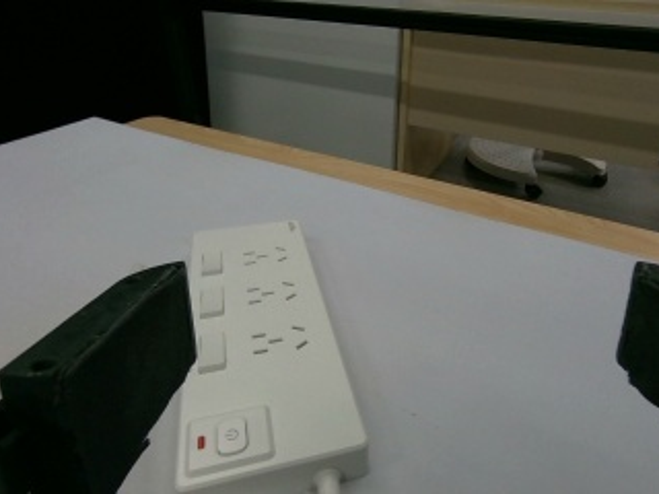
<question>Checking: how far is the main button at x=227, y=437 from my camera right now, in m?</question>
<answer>0.207 m</answer>
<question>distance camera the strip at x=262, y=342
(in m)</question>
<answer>0.259 m</answer>
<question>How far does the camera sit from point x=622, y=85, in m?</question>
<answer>1.205 m</answer>
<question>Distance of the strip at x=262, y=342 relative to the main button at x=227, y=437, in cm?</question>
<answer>6.2 cm</answer>
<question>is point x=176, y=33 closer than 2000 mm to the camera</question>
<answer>yes</answer>
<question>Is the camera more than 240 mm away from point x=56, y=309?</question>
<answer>yes</answer>
